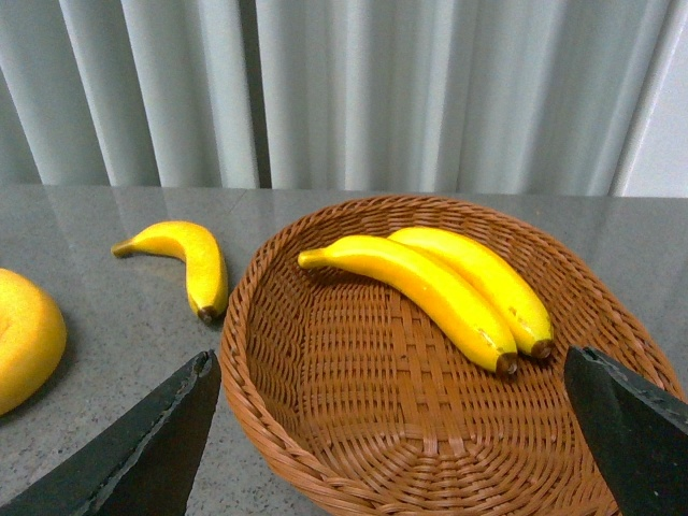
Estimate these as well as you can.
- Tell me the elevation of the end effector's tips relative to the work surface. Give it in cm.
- ~15.7 centimetres
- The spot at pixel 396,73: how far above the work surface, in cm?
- ~16.1 centimetres
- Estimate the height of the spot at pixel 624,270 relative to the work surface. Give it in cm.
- ~0.0 centimetres
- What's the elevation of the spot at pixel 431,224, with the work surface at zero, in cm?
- ~4.9 centimetres
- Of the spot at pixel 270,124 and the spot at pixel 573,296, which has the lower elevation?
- The spot at pixel 573,296
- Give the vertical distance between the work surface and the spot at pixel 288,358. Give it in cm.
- ~2.1 centimetres
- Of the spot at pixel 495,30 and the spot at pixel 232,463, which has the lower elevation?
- The spot at pixel 232,463
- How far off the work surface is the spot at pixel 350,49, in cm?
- ~19.2 centimetres
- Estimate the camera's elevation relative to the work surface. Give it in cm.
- ~22.7 centimetres
